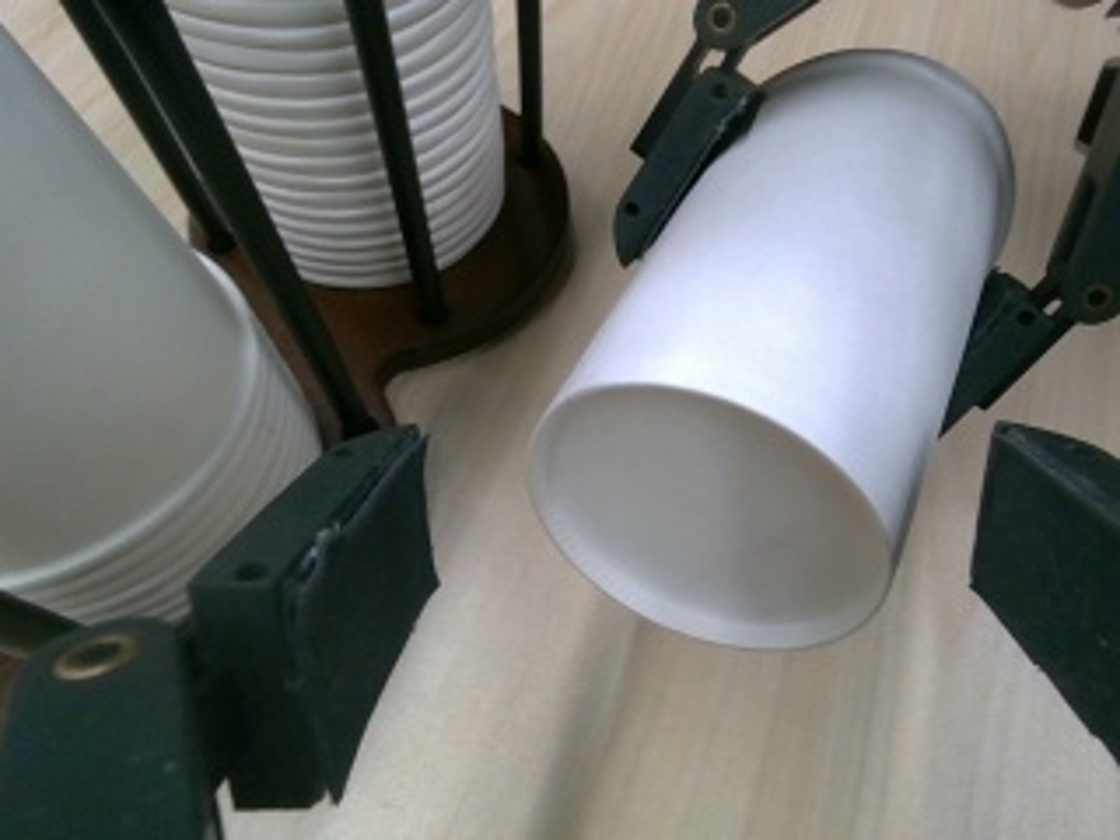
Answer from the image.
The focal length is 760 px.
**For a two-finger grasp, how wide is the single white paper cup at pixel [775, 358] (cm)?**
About 5.0 cm.

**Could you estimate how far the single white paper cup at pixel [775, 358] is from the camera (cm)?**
About 9.4 cm.

